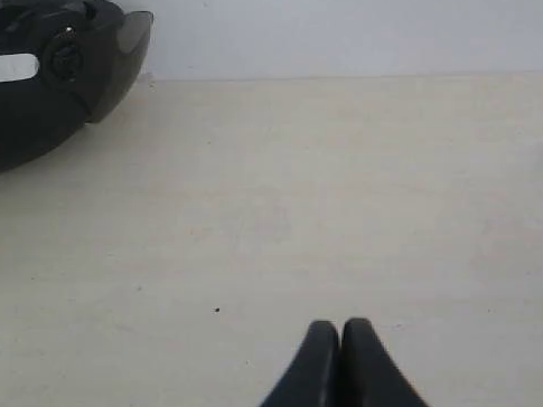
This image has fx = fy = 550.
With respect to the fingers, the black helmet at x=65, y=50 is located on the left.
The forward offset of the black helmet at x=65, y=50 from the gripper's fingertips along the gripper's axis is 362 millimetres.
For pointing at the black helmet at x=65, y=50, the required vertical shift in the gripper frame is up.
